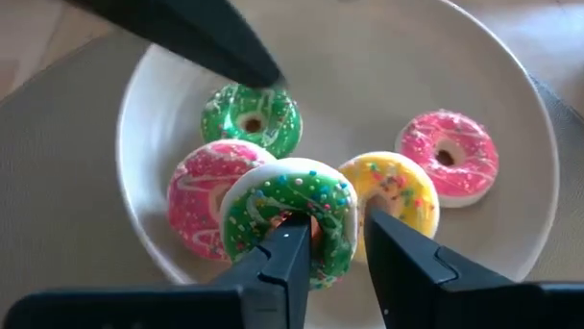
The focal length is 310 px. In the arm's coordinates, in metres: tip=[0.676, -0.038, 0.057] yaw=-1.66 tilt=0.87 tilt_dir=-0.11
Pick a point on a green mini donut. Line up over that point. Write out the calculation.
Green mini donut: pixel (292, 190)
Where the gripper would land: (341, 218)
Error right in the image ≈ -0.016 m
Error up in the image ≈ 0.001 m
Image right, in the arm's axes = (cos(yaw), sin(yaw)) = (cos(-1.66), sin(-1.66)) = (-0.089, -0.996)
Image up, in the arm's axes = (-sin(yaw), cos(yaw)) = (0.996, -0.089)
Move = error right × image right + error up × image up = -0.016 × (-0.089, -0.996) + 0.001 × (0.996, -0.089) = (0.002, 0.016) m
Goal = tip + move = (0.676, -0.038) + (0.002, 0.016) = (0.678, -0.022) m
Distance to move = √(0.002² + 0.016²) = 0.016 m
Already lined up (within 0.02 m)? 0.016 < 0.02, so yes
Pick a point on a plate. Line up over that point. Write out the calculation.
Plate: pixel (499, 98)
Where the gripper would land: (341, 218)
Error right in the image ≈ 0.089 m
Error up in the image ≈ 0.073 m
Image right, in the arm's axes = (cos(yaw), sin(yaw)) = (cos(-1.66), sin(-1.66)) = (-0.089, -0.996)
Image up, in the arm's axes = (-sin(yaw), cos(yaw)) = (0.996, -0.089)
Move = error right × image right + error up × image up = 0.089 × (-0.089, -0.996) + 0.073 × (0.996, -0.089) = (0.065, -0.095) m
Goal = tip + move = (0.676, -0.038) + (0.065, -0.095) = (0.741, -0.133) m
Distance to move = √(0.065² + (-0.095)²) = 0.115 m
Already lined up (within 0.02 m)? 0.115 ≥ 0.02, so no
